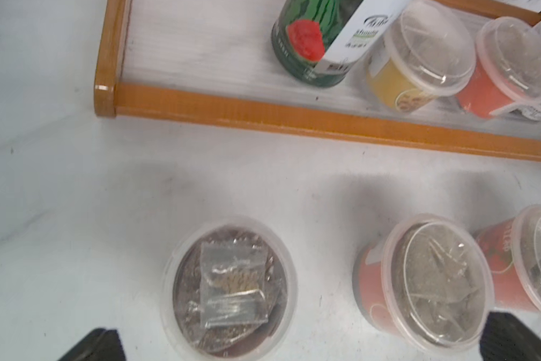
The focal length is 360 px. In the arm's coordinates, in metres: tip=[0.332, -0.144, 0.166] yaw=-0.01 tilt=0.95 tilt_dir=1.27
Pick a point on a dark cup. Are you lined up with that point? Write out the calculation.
Dark cup: pixel (229, 292)
Where the gripper would land, going straight down: (206, 324)
Offset right in the picture ≈ 0.011 m
Offset up in the picture ≈ 0.014 m
Picture right, in the arm's axes = (cos(yaw), sin(yaw)) = (cos(-0.01), sin(-0.01)) = (1.000, -0.010)
Picture up, in the arm's axes = (-sin(yaw), cos(yaw)) = (0.010, 1.000)
Move = offset right * picture right + offset up * picture up = 0.011 * (1.000, -0.010) + 0.014 * (0.010, 1.000) = (0.011, 0.014) m
Target = tip + move = (0.332, -0.144) + (0.011, 0.014) = (0.343, -0.130) m
Distance to move = sqrt(0.011^2 + 0.014^2) = 0.018 m
Lined up (within 0.02 m)? 0.018 < 0.02, so yes
